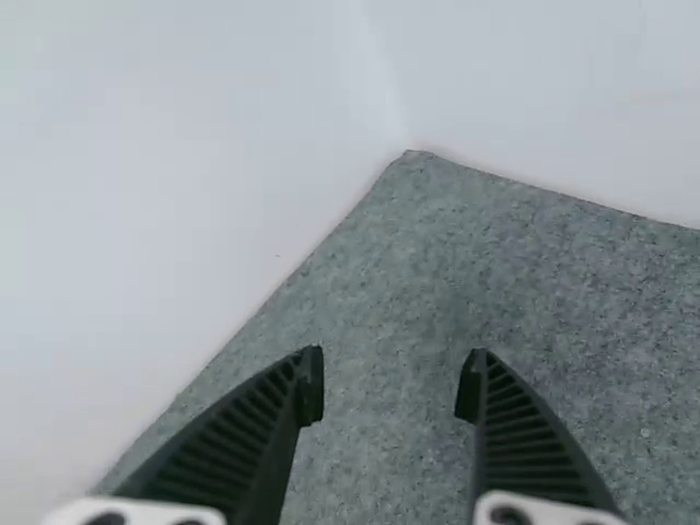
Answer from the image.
the white wall at pixel (x=165, y=164) depth (from camera): 367mm
Euclidean pixel (x=229, y=346)–pixel (x=319, y=59): 267mm
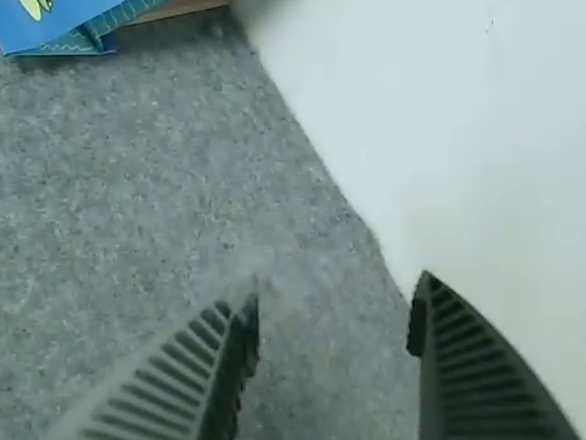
pixel (x=173, y=370) depth (from camera): 97mm
Euclidean pixel (x=173, y=370)–pixel (x=286, y=104): 406mm
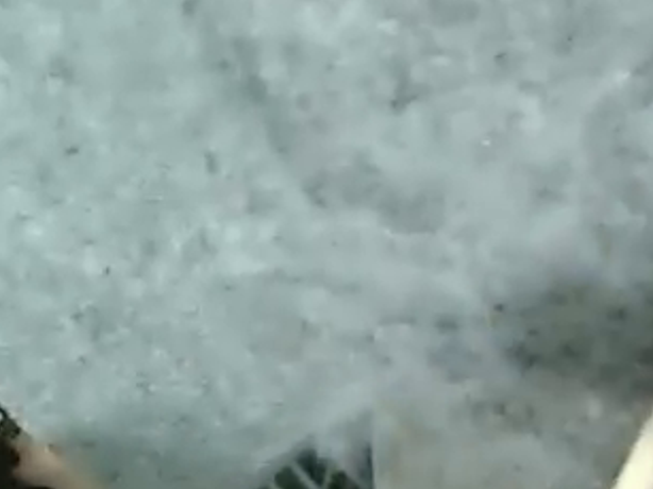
pixel (x=581, y=171) depth (from camera): 111mm
Euclidean pixel (x=628, y=349)–pixel (x=264, y=400): 66mm
